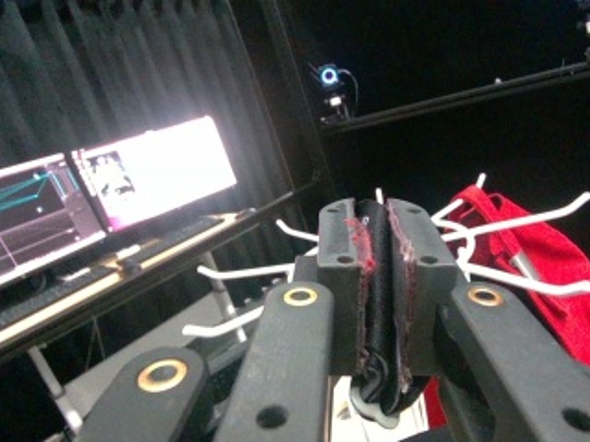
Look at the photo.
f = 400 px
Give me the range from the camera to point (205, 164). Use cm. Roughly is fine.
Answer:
Approx. 187 cm.
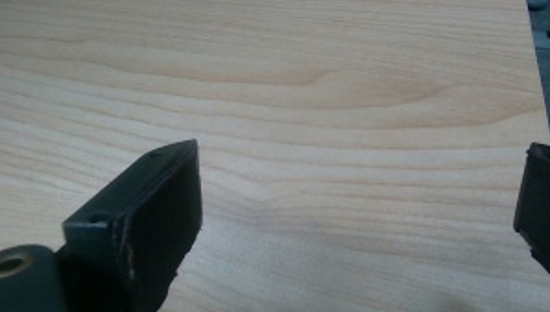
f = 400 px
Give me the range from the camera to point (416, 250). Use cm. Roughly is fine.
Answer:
Approx. 12 cm.
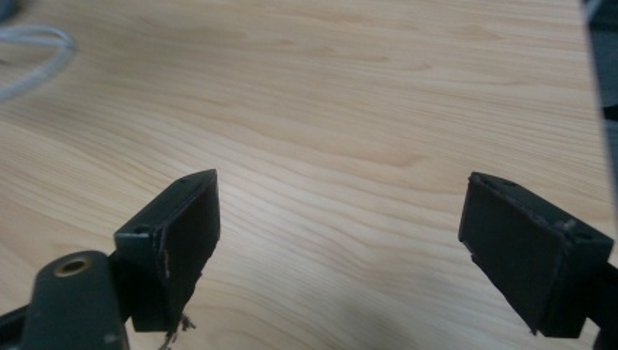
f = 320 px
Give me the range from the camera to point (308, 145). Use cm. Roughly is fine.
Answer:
Approx. 20 cm.
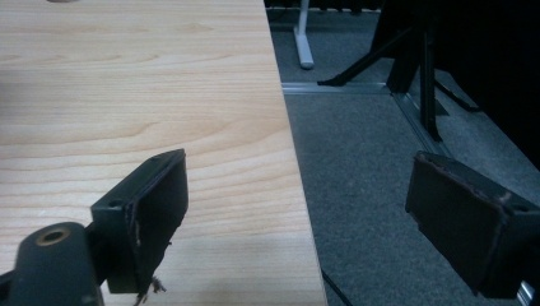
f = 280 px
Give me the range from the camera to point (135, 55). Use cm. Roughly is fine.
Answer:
Approx. 25 cm.
